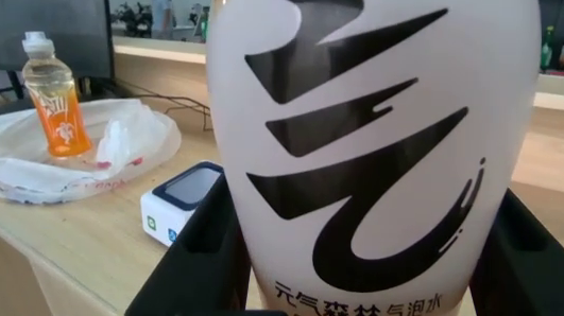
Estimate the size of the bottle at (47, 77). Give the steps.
Actual size ≈ 21.2 cm
Opposite edges: (35, 32), (70, 156)
Apparent size = sqrt((70 - 35)^2 + (156 - 32)^2) = 129 px
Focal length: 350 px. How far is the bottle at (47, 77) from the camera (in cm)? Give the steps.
Distance from the camera = focal length * actual size / apparent size = 350 * 21.2 / 129 = 57.5 cm
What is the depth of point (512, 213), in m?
0.09
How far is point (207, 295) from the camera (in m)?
0.07
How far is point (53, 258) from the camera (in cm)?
40.4
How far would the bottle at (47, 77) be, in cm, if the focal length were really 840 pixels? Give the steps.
Distance from the camera = focal length * actual size / apparent size = 840 * 21.2 / 129 = 138.0 cm
